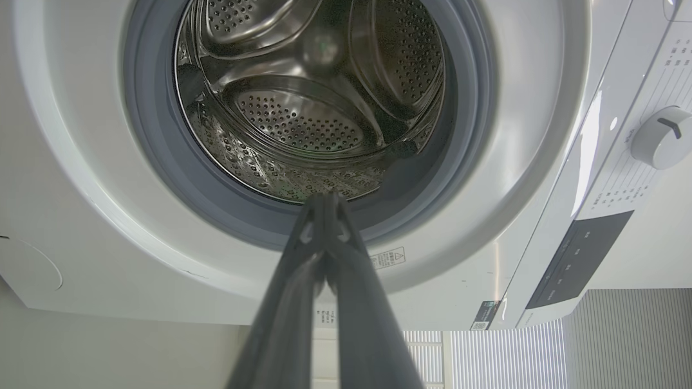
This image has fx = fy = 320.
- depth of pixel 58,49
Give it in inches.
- From where the picture was taken, pixel 58,49 is about 10.3 in away.
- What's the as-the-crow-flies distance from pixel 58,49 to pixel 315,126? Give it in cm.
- The distance separating pixel 58,49 and pixel 315,126 is roughly 50.0 cm.
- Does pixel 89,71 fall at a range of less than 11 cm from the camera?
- no
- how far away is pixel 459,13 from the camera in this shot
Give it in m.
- Pixel 459,13 is at a depth of 0.250 m.
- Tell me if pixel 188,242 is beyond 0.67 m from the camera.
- no
